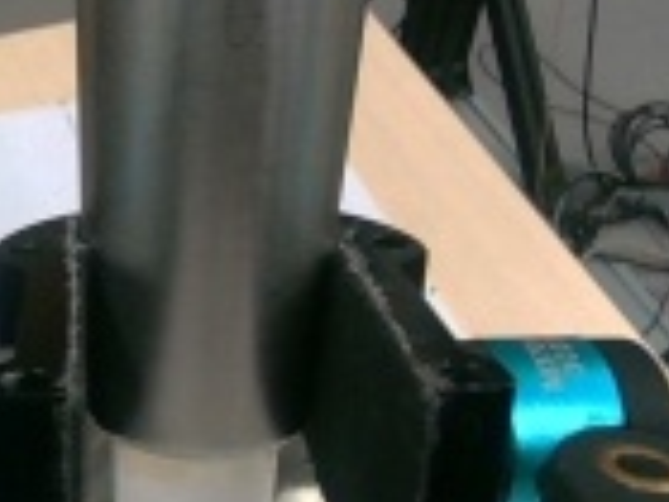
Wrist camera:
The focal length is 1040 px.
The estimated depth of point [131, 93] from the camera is 9 cm.
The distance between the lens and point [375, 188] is 58 cm.
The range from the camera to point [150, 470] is 11 cm.
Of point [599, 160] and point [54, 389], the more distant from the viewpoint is point [599, 160].
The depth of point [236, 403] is 10 cm.
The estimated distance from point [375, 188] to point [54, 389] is 51 cm.
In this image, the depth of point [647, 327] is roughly 142 cm.
